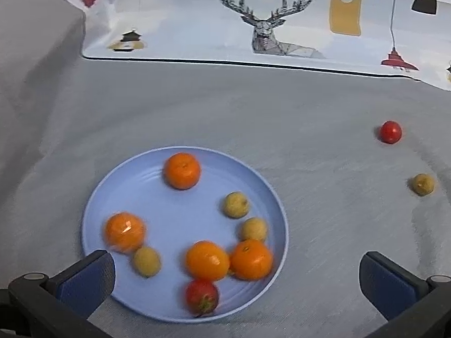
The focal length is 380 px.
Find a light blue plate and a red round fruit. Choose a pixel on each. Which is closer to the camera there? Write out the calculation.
Light blue plate: pixel (178, 219), depth ≈ 37.6 cm
Red round fruit: pixel (201, 292), depth ≈ 30.4 cm
Compare the depths: 30.4 < 37.6
Closer: red round fruit
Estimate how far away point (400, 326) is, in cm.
7.2
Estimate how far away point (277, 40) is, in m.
0.628
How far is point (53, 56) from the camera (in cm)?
41.2
